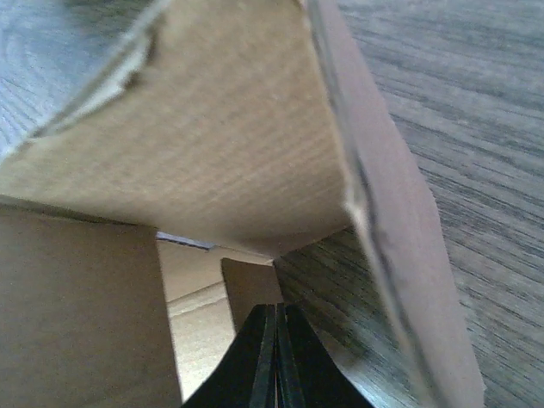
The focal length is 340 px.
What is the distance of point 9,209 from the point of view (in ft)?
0.210

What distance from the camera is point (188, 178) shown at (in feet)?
0.222

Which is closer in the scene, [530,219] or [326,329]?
[530,219]

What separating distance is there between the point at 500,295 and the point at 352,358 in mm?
51

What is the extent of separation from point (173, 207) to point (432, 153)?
0.087 meters

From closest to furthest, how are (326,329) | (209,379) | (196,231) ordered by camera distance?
(209,379) < (196,231) < (326,329)

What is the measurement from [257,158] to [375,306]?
77mm

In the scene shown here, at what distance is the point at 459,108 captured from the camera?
11.2 centimetres

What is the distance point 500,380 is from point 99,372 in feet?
0.347

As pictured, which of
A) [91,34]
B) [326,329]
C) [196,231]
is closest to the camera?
[196,231]

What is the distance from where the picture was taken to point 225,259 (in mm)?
115

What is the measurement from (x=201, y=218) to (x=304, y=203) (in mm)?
28

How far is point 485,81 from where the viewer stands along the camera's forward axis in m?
0.109

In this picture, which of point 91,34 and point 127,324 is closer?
point 127,324

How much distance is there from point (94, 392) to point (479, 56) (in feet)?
0.466

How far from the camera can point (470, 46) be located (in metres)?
0.113

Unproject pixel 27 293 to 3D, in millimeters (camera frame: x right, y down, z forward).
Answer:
(-46, 17, 62)

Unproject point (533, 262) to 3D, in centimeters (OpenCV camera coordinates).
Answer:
(7.5, 1.7, 9.6)

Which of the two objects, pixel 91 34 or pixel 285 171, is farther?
pixel 91 34

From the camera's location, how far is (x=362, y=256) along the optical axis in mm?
121

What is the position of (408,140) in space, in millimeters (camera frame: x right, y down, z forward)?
(48, -22, 118)

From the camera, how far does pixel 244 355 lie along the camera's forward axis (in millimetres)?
64

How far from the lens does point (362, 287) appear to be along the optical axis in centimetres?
11.9
